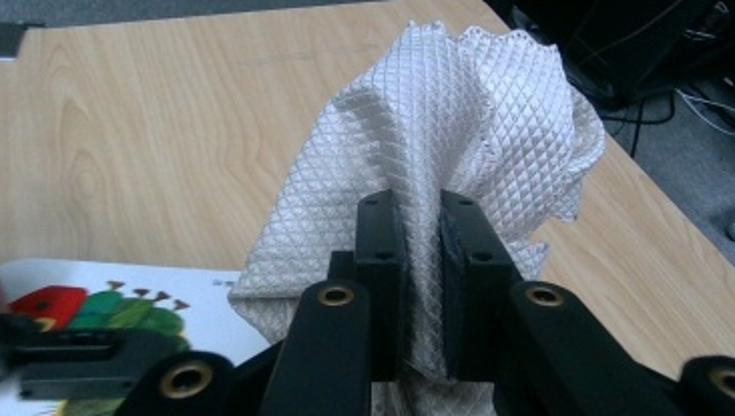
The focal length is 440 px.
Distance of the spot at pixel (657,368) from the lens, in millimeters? 310 millimeters
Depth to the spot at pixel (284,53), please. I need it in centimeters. 42.9 centimeters
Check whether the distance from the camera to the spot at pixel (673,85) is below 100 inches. yes
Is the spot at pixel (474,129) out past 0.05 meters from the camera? yes
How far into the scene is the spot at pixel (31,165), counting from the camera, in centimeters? 30.6 centimeters
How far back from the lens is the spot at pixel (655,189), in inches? 16.6 inches
